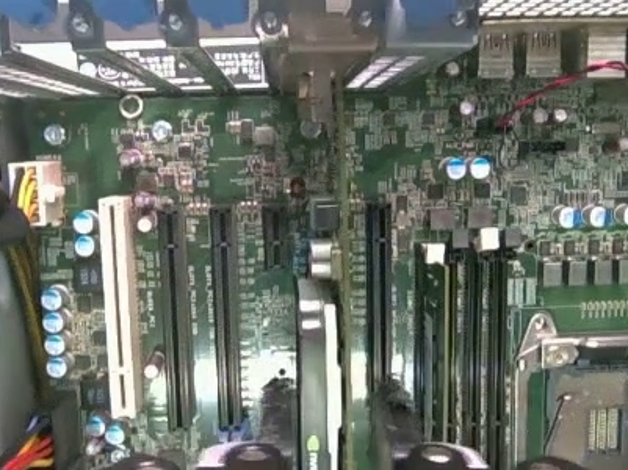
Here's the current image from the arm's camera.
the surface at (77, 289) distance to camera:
242 millimetres
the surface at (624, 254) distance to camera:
254 millimetres
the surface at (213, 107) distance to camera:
239 millimetres
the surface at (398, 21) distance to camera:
131 millimetres
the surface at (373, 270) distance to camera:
247 millimetres
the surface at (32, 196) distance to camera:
213 millimetres
